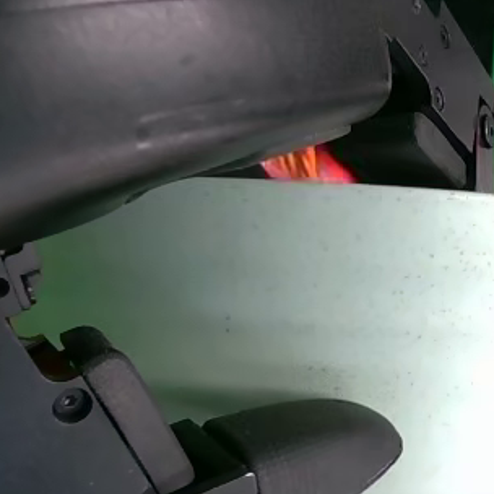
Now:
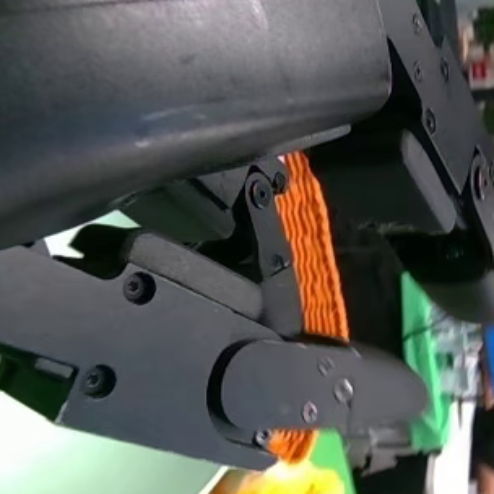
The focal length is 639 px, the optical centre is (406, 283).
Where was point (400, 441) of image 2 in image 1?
hidden
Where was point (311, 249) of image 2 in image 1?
hidden
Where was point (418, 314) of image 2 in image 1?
out of view
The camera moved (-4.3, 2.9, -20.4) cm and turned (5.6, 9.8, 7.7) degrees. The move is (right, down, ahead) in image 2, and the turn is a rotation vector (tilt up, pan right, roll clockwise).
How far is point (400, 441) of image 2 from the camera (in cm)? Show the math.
In image 1: hidden, so can't triangulate
Estimated depth ≈ 122.9 cm
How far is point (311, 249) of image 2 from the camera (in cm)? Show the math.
In image 1: hidden, so can't triangulate
Estimated depth ≈ 54.5 cm
